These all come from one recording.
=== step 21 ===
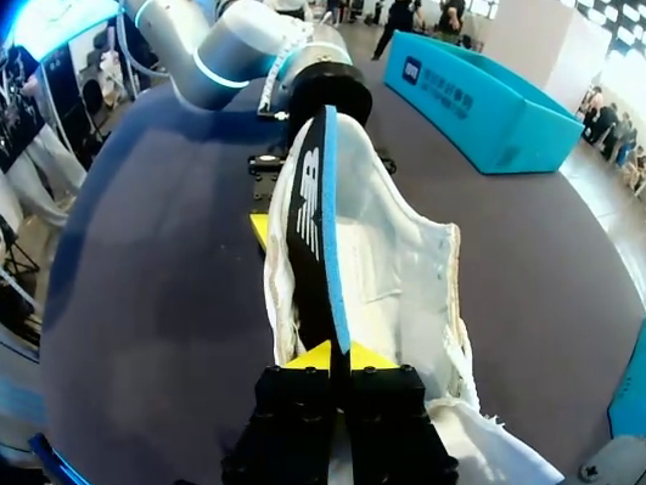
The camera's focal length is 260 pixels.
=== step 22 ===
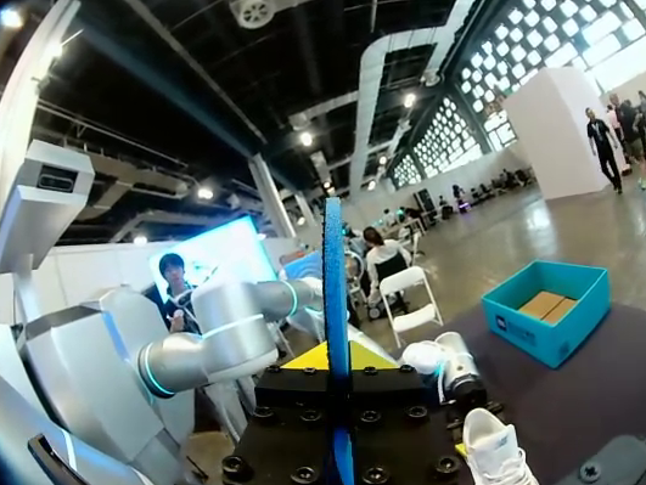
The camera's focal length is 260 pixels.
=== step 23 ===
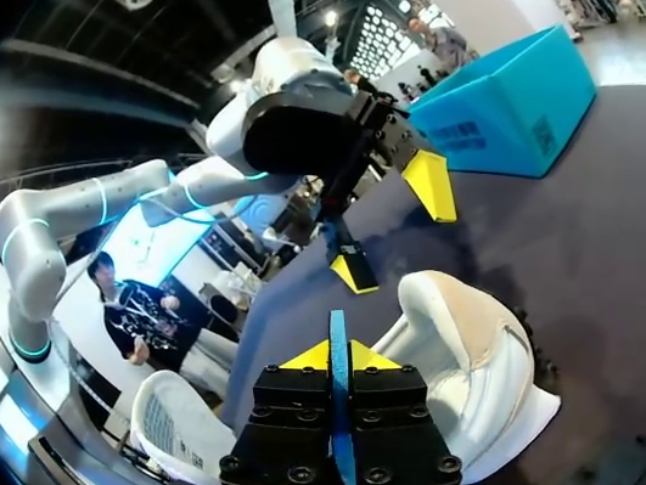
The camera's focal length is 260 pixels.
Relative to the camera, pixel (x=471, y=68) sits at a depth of 46 centimetres.
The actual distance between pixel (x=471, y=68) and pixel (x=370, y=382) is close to 72 centimetres.
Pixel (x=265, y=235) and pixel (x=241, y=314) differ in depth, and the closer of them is pixel (x=265, y=235).
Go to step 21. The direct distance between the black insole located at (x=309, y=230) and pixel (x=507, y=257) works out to 25 centimetres.
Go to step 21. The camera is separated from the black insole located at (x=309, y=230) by 12 centimetres.
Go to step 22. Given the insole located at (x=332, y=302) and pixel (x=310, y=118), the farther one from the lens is pixel (x=310, y=118).
